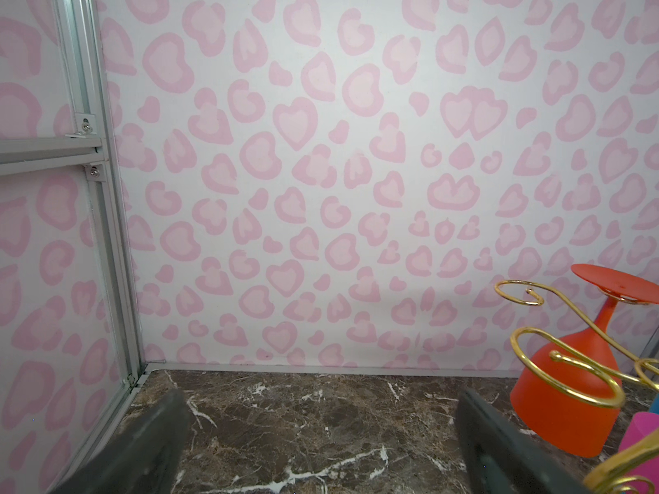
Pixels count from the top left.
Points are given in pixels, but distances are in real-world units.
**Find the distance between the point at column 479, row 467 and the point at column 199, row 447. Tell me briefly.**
Estimated: 18.6 inches.

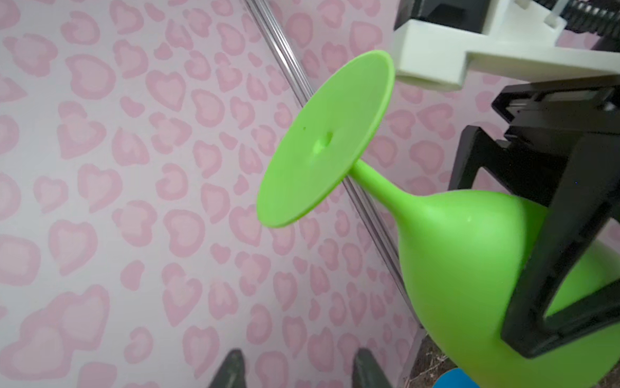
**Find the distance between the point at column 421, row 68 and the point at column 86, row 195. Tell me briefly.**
Estimated: 19.3 inches.

